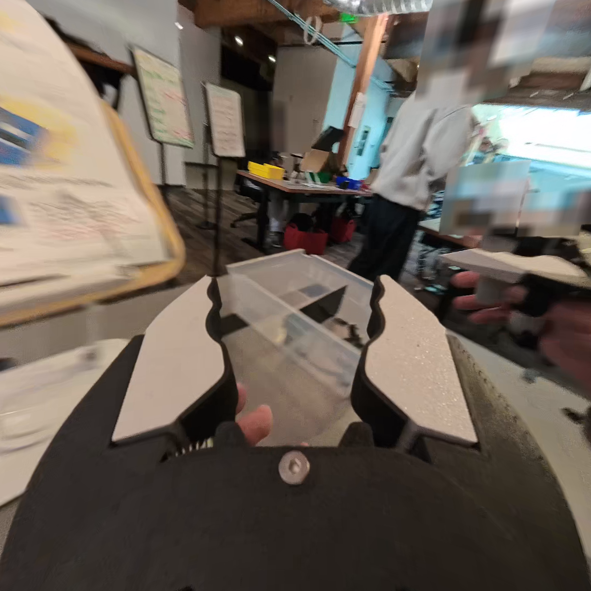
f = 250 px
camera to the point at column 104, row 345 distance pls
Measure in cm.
about 36.8 cm
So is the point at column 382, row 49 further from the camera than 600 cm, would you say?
nope
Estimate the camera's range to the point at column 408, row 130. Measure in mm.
about 1222 mm
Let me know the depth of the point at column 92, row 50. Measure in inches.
about 46.9 in
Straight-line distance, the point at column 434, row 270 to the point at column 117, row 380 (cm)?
about 350.2 cm
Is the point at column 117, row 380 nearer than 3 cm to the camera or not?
nope
